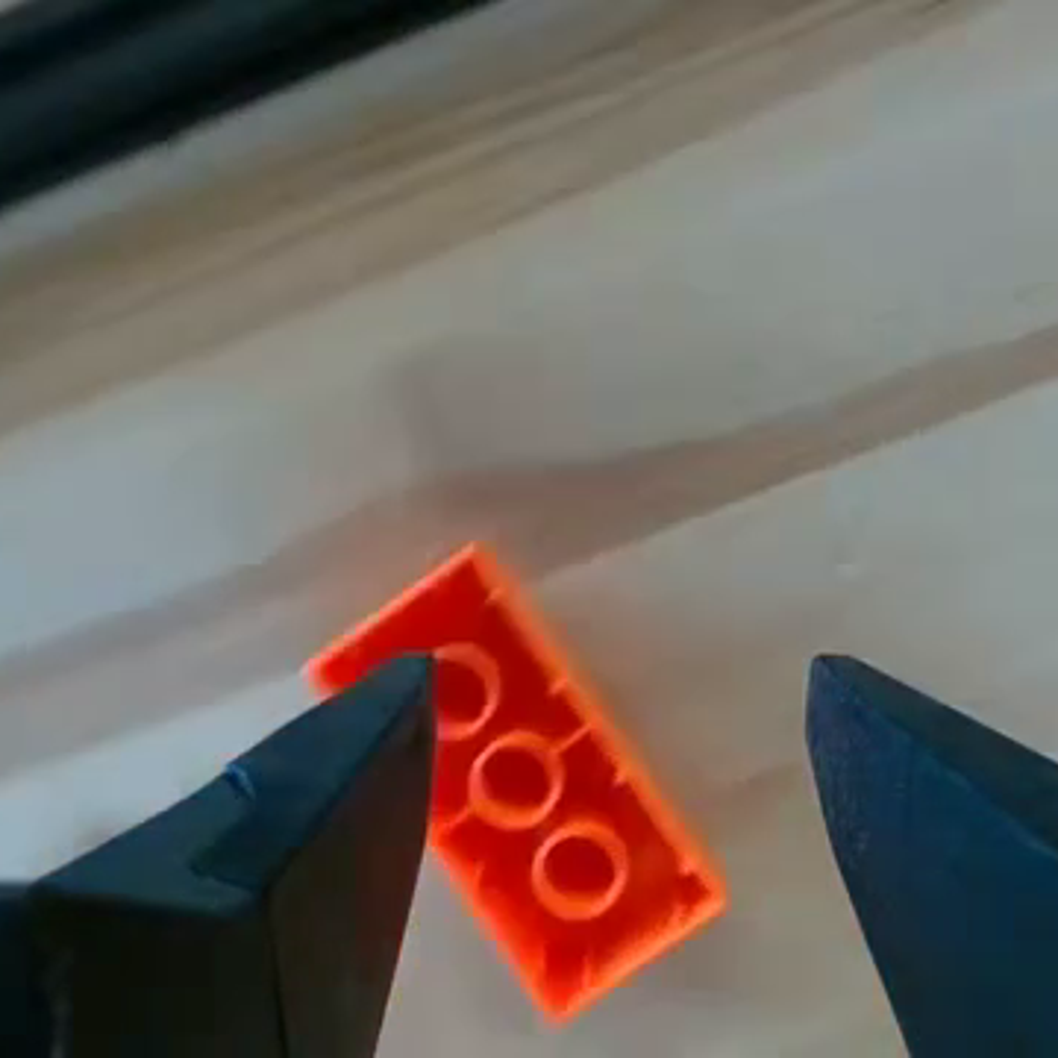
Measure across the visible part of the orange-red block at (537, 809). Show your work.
Actual span ≈ 6.4 cm
Edges: (393, 601), (644, 963)
Span in the image = sqrt((644 - 393)^2 + (963 - 601)^2) = 441 px
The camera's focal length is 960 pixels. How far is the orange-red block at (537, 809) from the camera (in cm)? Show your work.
Depth = focal length * actual span / span in the image = 960 * 6.4 / 441 = 13.9 cm
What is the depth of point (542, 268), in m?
0.158
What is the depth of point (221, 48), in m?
0.150
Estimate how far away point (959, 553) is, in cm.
15.3
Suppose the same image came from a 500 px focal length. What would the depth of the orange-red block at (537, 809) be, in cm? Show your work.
Depth = focal length * actual span / span in the image = 500 * 6.4 / 441 = 7.3 cm
